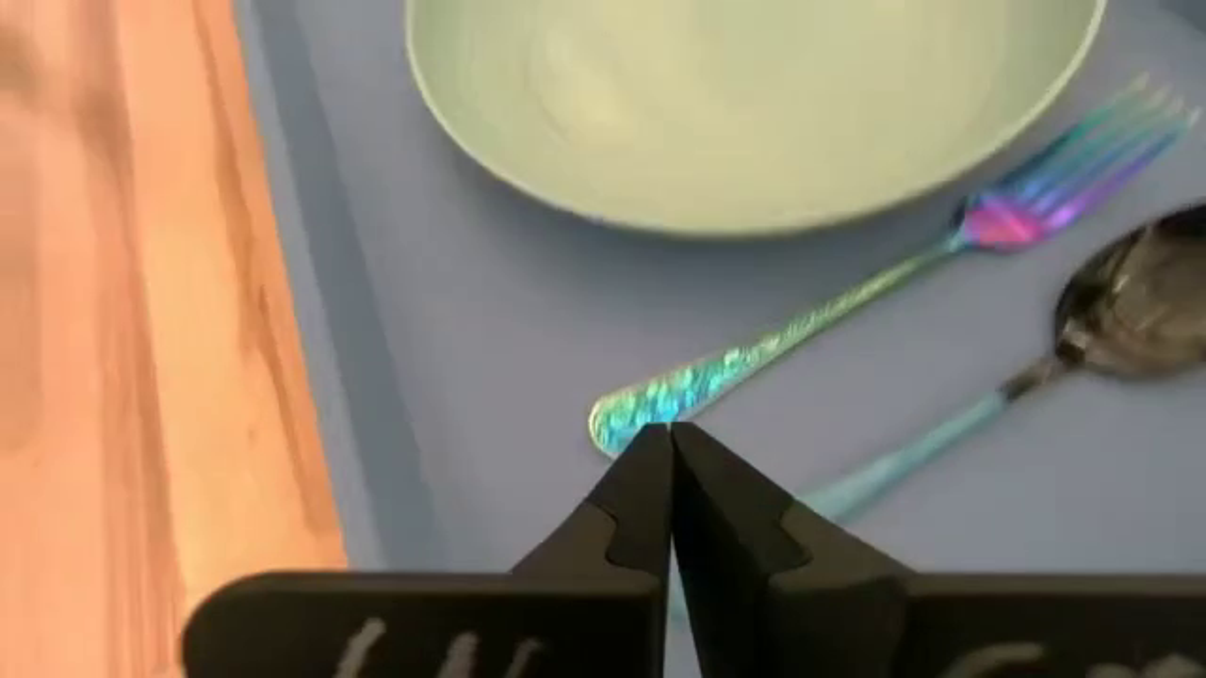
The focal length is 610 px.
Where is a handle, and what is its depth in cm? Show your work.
Pixel: (660, 402)
Edge pixels: (590, 436), (960, 237)
Span in the image = √((960 − 590)² + (436 − 237)²) = 420 px
Real span ≈ 13.6 cm
Depth = focal length × real span / span in the image = 610 × 13.6 / 420 = 19.8 cm
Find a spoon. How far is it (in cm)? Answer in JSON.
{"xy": [1133, 302], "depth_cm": 16.9}
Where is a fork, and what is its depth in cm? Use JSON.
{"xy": [1010, 215], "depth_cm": 19.6}
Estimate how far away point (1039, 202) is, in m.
0.196
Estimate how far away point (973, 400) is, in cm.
17.8
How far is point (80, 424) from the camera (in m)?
0.223
